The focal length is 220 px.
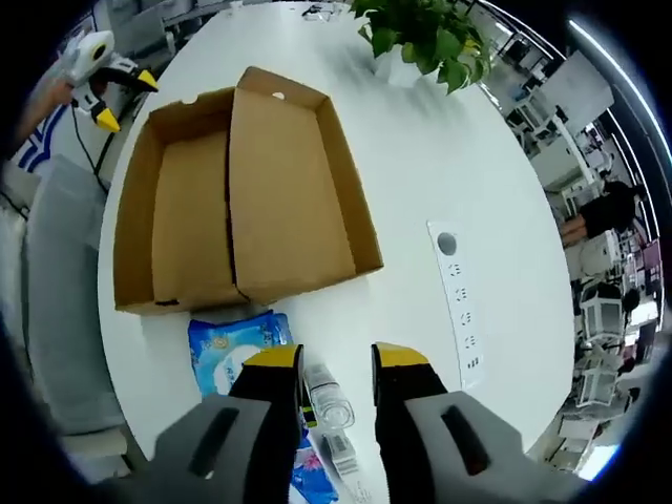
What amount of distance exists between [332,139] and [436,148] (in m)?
0.24

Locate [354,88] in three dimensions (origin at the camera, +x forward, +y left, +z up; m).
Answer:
(0.408, -0.040, 0.363)

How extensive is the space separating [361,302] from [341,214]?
121 mm

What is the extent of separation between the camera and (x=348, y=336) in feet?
0.87

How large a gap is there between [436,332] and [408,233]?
0.16 meters

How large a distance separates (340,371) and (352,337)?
4.7cm

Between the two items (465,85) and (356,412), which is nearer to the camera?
(356,412)

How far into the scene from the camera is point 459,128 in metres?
0.45

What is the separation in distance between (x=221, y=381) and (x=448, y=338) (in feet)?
1.04

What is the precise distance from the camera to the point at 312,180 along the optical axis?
28.3 centimetres

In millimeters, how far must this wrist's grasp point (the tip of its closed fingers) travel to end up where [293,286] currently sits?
95

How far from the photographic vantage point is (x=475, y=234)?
13.93 inches

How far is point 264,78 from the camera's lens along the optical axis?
24.5 cm

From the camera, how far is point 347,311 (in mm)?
273

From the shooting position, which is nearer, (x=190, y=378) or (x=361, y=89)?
(x=190, y=378)

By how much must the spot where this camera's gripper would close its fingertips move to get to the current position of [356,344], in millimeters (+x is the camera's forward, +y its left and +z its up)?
(135, -14, -69)

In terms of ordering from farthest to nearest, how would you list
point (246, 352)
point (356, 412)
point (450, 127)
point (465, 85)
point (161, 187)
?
point (450, 127), point (465, 85), point (161, 187), point (356, 412), point (246, 352)

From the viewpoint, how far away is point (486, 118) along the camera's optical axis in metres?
0.53

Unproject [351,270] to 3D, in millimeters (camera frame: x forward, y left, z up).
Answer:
(275, -18, -28)

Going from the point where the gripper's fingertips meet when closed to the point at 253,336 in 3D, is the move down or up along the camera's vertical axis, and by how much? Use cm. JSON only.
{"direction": "down", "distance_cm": 3.7}

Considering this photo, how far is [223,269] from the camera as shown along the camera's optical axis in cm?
25.4

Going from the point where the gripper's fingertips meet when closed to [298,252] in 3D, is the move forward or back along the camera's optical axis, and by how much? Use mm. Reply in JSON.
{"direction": "forward", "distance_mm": 103}

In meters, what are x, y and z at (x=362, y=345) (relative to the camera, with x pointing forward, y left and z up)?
(0.264, -0.033, -0.126)

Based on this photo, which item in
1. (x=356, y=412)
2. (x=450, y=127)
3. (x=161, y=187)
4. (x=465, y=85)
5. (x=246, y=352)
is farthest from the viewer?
(x=450, y=127)

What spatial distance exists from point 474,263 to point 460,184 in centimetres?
16.2

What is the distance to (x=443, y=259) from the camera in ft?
1.06

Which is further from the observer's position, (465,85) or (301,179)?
(465,85)
